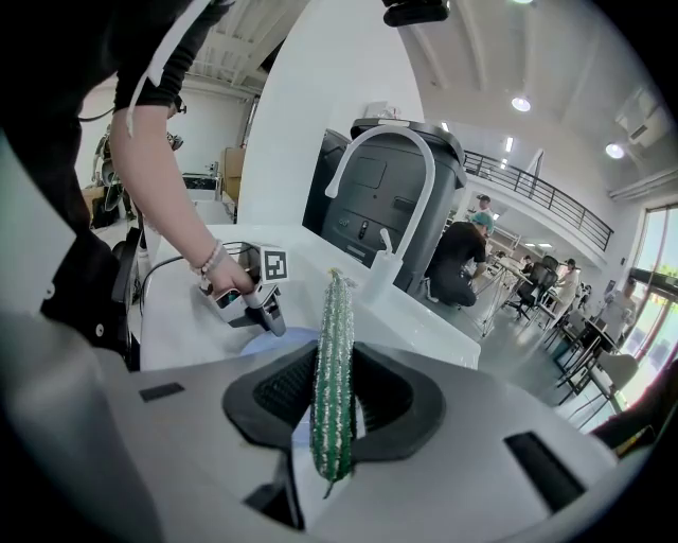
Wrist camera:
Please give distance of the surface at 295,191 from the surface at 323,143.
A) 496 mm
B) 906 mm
A) 496 mm
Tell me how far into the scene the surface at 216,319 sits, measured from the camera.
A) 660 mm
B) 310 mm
B) 310 mm
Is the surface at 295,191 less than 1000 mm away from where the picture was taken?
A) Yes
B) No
A) Yes
